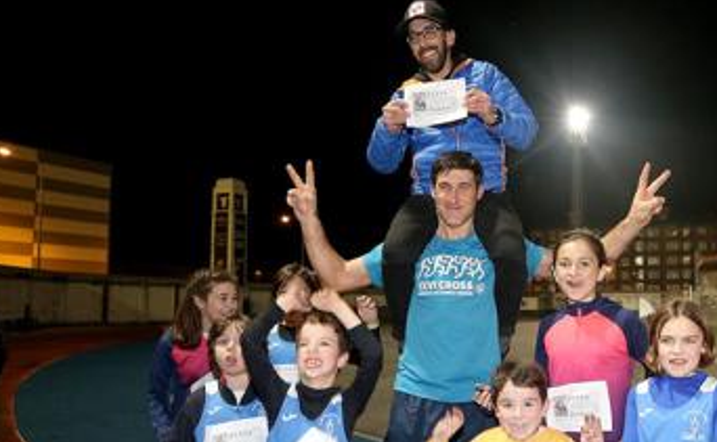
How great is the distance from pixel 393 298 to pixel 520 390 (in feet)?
2.54

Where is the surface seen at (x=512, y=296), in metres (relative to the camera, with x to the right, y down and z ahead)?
(0.75, 0.37, 3.30)

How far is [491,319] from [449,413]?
49cm

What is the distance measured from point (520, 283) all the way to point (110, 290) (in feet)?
124

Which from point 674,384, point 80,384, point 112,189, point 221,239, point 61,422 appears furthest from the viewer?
point 112,189

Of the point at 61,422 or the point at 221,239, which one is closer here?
the point at 61,422

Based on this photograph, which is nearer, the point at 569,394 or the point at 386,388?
the point at 569,394

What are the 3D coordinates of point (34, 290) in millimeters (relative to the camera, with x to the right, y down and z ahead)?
(-13770, 3023, 32846)

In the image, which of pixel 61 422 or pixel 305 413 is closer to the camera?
pixel 305 413

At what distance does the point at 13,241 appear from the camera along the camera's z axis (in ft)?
129

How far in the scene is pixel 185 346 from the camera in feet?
16.3

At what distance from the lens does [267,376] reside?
3594mm

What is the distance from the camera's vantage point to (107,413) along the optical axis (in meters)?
12.6

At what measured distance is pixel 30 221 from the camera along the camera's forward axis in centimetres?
3991

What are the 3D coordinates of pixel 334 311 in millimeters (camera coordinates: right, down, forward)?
(-108, 454, 3550)

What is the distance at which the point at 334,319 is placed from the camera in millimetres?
3478

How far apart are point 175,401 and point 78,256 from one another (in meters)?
40.4

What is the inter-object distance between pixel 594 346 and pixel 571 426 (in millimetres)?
421

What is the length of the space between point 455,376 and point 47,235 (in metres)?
41.3

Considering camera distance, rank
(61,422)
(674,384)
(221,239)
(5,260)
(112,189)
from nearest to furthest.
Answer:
(674,384)
(61,422)
(221,239)
(5,260)
(112,189)

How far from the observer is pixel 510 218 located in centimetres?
344

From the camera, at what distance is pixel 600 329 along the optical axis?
3450 mm

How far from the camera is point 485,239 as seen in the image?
3362mm
